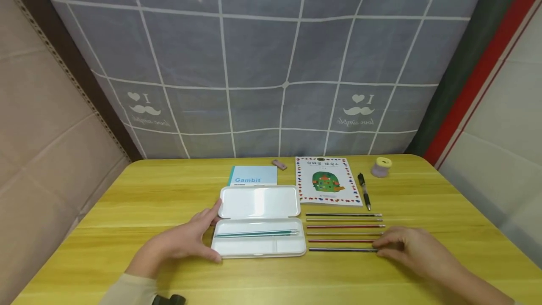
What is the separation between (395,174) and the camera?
59.8 centimetres

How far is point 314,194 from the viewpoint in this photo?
0.53 meters

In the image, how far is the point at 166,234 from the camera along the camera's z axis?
1.172ft

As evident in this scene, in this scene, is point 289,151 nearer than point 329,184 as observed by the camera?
No

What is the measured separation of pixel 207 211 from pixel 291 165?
11.66 inches

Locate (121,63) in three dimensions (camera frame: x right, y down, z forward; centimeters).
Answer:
(-35.6, -23.2, 46.7)

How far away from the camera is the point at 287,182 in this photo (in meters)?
0.58

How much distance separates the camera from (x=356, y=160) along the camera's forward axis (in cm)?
65.3

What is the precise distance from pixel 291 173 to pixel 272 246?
24.5 centimetres

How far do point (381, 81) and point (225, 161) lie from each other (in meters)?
0.55

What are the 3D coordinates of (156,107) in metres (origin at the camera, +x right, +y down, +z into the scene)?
(-0.316, -0.137, 0.541)

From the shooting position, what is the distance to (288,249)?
1.383ft

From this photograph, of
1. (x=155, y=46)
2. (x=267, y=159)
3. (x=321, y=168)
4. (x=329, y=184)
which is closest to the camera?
(x=155, y=46)

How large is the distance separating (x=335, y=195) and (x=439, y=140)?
0.44 metres

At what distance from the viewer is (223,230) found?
17.72 inches

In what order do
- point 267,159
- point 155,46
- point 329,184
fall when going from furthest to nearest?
point 267,159, point 329,184, point 155,46

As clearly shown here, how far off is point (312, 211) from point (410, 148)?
1.659ft

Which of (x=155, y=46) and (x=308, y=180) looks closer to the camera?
(x=155, y=46)

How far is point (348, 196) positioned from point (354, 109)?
282 mm

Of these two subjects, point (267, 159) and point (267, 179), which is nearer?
point (267, 179)

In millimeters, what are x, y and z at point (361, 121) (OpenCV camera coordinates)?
(280, -104, 614)

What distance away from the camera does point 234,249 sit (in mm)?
415

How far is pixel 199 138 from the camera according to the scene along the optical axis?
62.3cm
